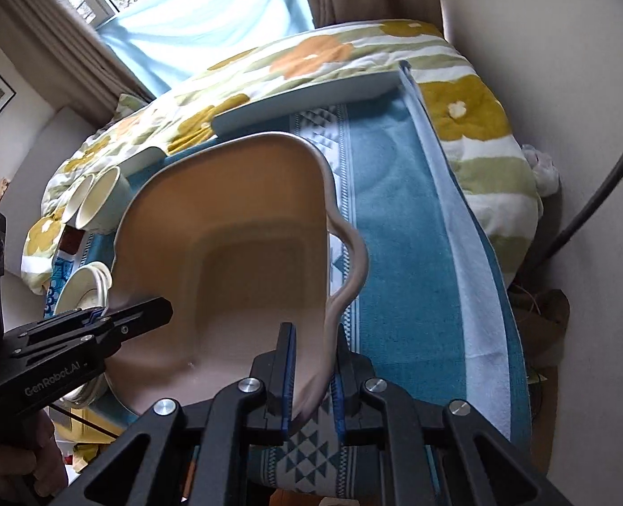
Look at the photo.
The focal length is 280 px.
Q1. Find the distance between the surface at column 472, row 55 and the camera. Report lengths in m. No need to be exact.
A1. approx. 0.65m

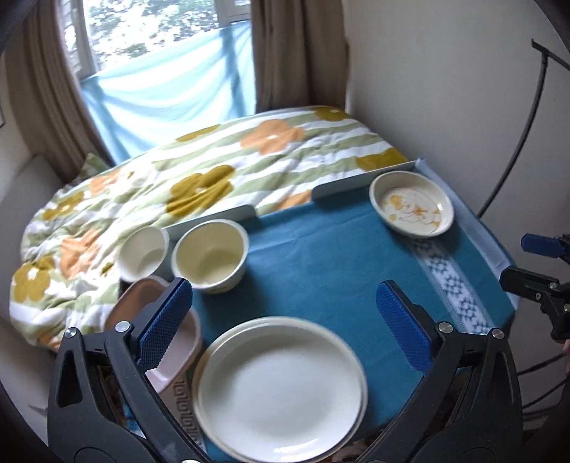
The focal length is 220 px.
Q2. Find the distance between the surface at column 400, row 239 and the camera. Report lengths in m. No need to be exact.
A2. approx. 0.34m

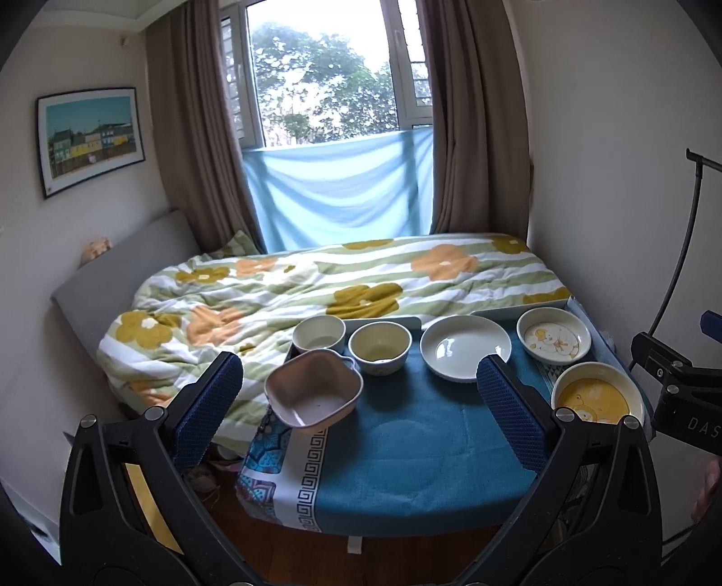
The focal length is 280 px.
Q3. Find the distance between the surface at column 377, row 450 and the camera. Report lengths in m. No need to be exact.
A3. approx. 0.35m

